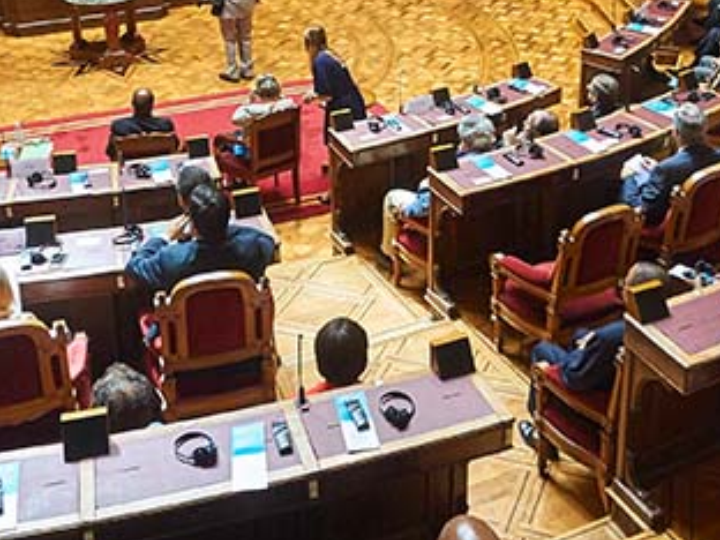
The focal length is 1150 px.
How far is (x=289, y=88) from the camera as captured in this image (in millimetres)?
9861

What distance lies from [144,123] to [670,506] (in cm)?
406

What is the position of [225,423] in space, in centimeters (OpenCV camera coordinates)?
(-45, 52, 404)

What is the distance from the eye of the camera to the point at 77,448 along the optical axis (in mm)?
3862

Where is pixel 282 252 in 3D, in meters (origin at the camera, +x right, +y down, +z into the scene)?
(-0.46, -0.11, 7.09)

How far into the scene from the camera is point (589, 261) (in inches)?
210

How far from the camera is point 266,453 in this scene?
3856mm

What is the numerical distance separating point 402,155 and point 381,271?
730 millimetres

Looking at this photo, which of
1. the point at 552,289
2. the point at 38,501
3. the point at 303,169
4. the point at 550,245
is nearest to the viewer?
the point at 38,501

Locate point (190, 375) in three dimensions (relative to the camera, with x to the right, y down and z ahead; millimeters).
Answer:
(-694, 428, 4930)

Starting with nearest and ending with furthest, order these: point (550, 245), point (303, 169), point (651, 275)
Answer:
point (651, 275) < point (550, 245) < point (303, 169)

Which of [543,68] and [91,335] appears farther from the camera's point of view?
[543,68]

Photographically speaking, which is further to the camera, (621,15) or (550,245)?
(621,15)

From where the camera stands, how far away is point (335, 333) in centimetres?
409

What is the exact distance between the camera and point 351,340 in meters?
4.12

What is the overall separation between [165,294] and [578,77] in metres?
5.83

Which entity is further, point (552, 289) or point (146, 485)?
point (552, 289)

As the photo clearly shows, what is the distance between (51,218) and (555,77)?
5.30 meters

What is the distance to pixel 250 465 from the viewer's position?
3785 mm

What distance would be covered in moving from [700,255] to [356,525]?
260 cm

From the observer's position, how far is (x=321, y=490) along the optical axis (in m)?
3.78

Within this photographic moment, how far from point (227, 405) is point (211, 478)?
122cm

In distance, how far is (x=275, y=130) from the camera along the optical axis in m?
7.45
